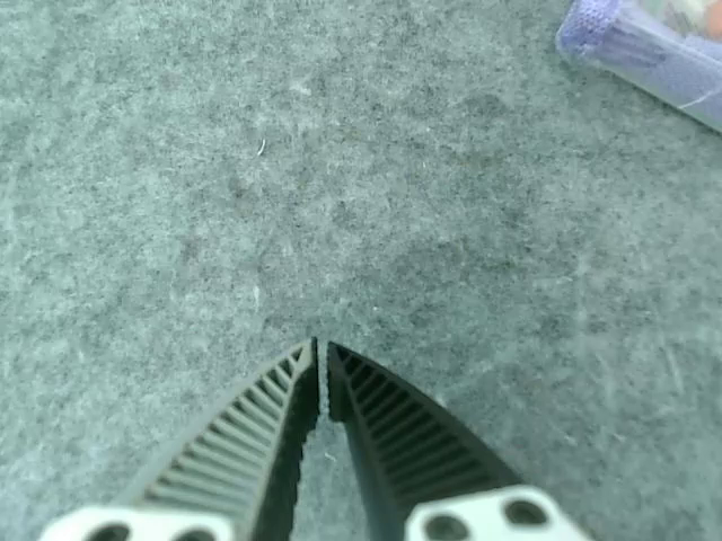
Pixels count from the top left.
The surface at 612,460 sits 5.6 in from the camera.
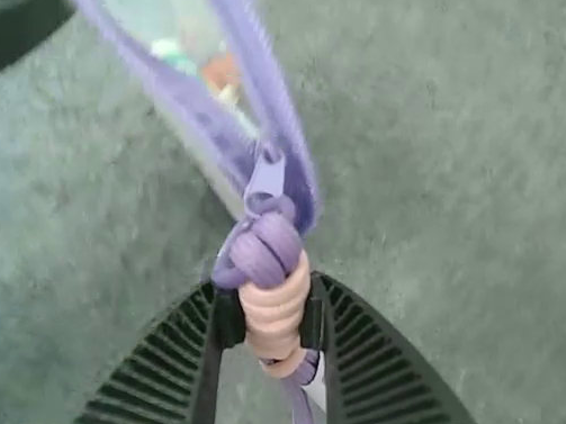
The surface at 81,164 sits 13.2 in from the camera.
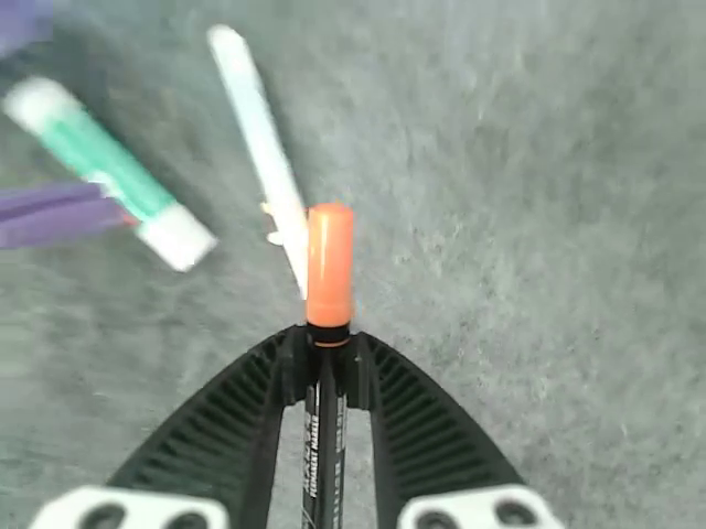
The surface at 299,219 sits 7.9 in from the camera.
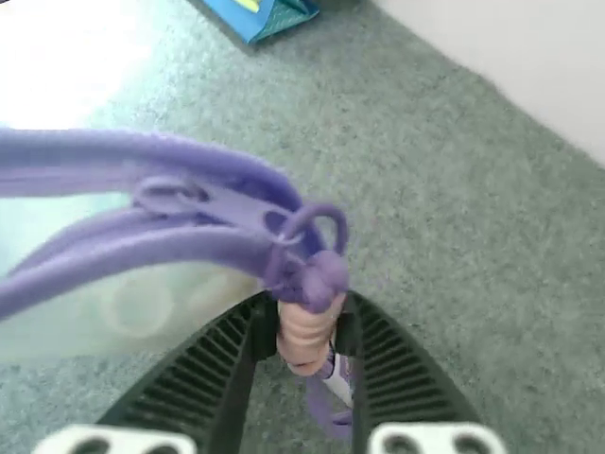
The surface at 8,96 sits 14.4 in from the camera.
